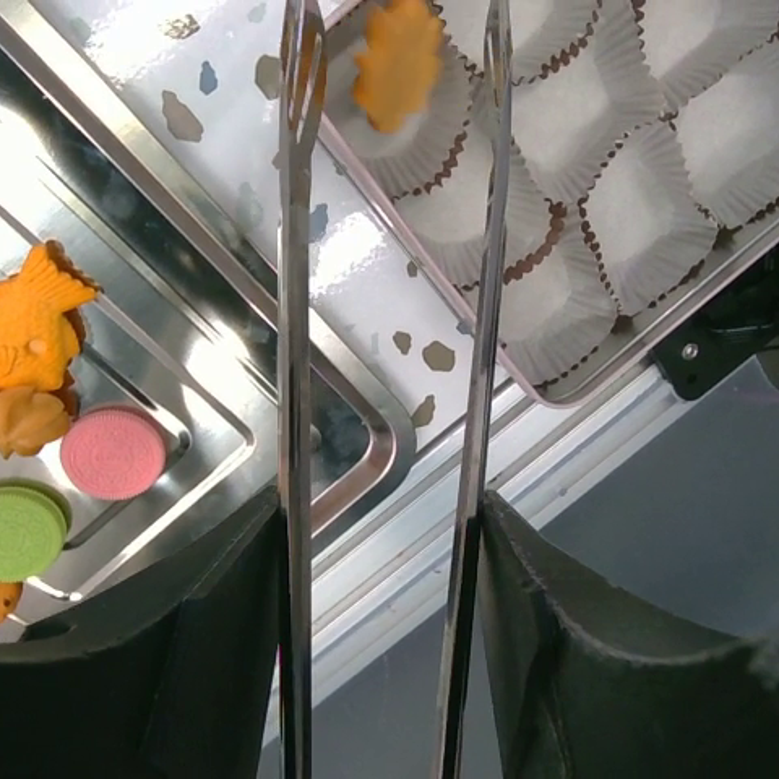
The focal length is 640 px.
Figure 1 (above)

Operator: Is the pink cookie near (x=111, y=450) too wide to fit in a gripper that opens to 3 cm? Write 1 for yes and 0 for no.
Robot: 1
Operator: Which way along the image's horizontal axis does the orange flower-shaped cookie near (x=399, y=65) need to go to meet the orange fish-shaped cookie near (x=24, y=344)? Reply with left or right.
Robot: left
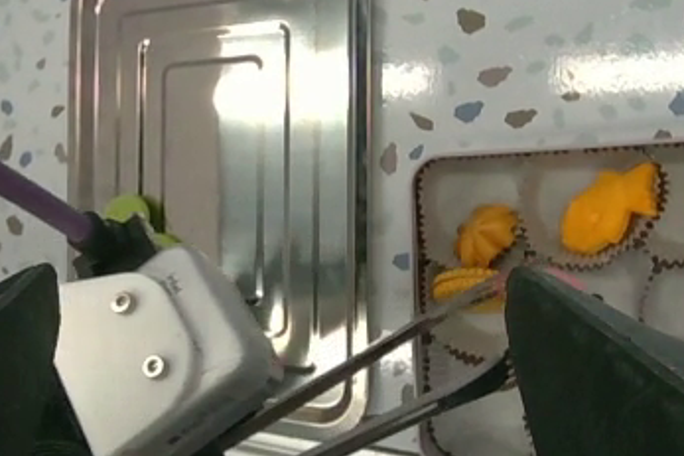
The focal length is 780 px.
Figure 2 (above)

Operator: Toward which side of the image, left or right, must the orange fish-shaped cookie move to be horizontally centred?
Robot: left
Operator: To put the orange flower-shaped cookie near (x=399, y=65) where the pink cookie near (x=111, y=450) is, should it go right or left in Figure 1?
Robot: left
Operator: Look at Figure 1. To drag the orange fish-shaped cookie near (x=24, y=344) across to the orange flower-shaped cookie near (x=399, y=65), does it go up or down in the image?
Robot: up
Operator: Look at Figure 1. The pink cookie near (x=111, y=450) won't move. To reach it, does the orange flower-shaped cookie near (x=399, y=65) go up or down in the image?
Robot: down
